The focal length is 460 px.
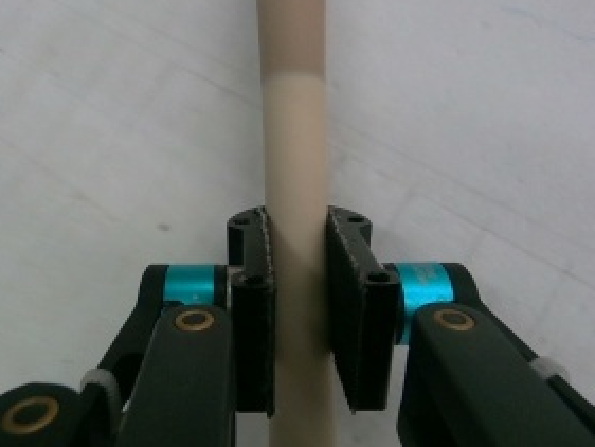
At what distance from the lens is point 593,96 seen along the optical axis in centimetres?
12.1

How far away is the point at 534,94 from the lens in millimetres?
122

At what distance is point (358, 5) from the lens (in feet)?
0.436

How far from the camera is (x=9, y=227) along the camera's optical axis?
12.2 centimetres

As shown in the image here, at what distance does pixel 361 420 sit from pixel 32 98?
12.8 cm

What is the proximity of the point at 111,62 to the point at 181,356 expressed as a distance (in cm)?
10.9

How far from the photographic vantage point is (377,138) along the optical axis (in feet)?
0.399

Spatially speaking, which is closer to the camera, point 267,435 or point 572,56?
point 267,435

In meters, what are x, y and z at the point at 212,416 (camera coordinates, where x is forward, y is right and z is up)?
(0.048, -0.009, -0.020)

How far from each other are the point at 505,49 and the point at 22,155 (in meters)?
0.137

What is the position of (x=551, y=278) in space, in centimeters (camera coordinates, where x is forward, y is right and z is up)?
(10.9, 5.7, -1.2)

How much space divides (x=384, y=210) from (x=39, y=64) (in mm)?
114

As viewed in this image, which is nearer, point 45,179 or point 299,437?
point 299,437

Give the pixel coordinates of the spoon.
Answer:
(293, 136)

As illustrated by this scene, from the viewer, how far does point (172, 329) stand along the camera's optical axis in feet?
0.213

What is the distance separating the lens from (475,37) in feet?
0.419

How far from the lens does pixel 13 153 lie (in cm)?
12.9

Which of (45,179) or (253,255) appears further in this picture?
(45,179)
